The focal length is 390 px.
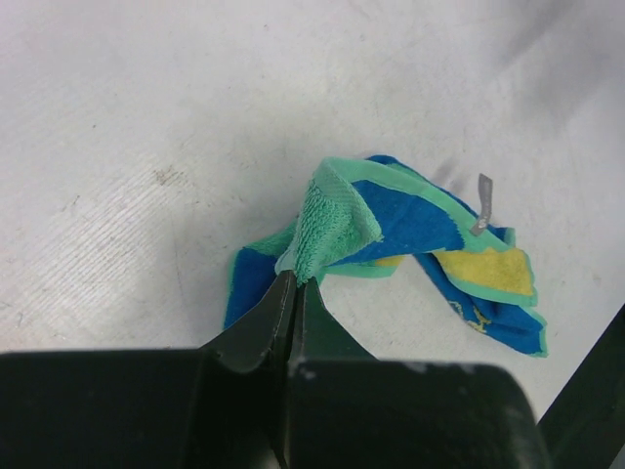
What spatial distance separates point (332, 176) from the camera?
0.462 feet

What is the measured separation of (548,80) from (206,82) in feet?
1.178

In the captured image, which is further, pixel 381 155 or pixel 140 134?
pixel 381 155

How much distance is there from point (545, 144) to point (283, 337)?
432 millimetres

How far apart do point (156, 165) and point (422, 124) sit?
23.4 cm

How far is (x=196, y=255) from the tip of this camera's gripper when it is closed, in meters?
0.159

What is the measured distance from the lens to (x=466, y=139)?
37.1cm

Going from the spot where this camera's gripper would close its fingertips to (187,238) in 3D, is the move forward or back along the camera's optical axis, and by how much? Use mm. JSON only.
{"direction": "forward", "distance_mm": 135}

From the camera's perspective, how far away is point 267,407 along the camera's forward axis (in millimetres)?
57

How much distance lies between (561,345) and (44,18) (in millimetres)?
558

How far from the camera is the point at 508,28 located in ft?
1.265

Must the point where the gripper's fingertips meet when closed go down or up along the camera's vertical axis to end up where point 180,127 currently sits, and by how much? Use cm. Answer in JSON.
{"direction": "up", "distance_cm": 9.9}

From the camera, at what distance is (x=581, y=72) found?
1.392 feet

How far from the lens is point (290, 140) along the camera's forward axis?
1.016 feet

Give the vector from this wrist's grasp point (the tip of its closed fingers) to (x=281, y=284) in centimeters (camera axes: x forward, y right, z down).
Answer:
(-2.2, -0.4, -0.2)

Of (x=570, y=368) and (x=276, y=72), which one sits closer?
(x=276, y=72)

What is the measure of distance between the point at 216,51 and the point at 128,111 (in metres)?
0.079

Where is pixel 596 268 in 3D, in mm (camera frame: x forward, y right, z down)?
(444, 334, 34)

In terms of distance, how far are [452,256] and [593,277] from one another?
0.784 ft

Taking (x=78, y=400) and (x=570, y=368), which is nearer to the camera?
(x=78, y=400)

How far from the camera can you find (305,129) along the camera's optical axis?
31.4 cm

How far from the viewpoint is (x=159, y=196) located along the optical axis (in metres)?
0.276

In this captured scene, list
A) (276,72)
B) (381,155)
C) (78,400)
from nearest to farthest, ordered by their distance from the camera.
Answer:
1. (78,400)
2. (276,72)
3. (381,155)

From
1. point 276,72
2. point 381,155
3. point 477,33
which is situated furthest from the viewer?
point 477,33

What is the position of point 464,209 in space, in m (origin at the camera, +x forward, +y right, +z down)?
(0.302, 0.121, -0.023)

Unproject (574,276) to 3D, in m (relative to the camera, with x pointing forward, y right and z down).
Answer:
(0.432, 0.301, 0.042)

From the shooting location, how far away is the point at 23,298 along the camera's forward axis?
9.82 inches
